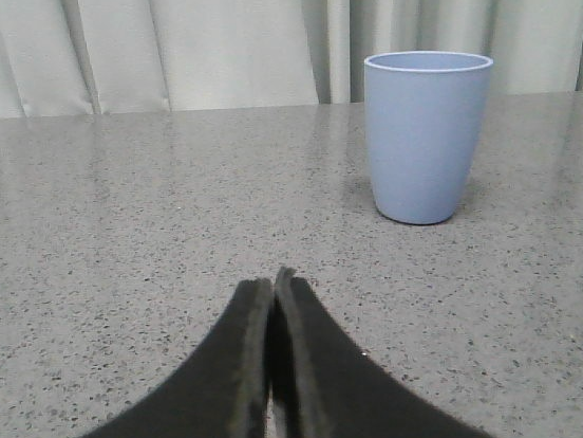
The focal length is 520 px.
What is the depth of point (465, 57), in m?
0.348
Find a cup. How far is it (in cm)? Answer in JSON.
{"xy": [424, 96], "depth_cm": 30.3}
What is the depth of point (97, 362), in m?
0.237
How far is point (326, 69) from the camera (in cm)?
67.4
